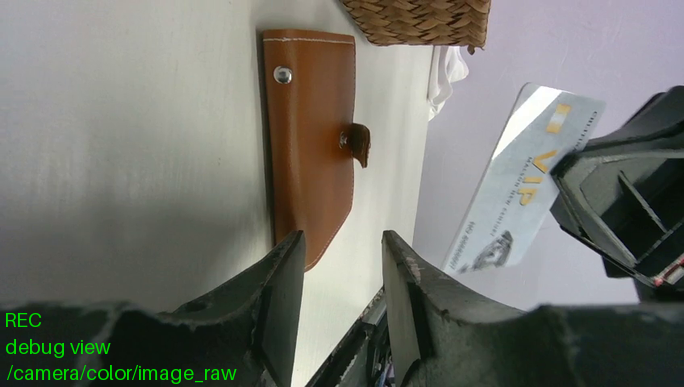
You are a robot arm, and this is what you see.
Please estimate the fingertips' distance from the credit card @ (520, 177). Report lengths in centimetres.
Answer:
8 cm from the fingertips.
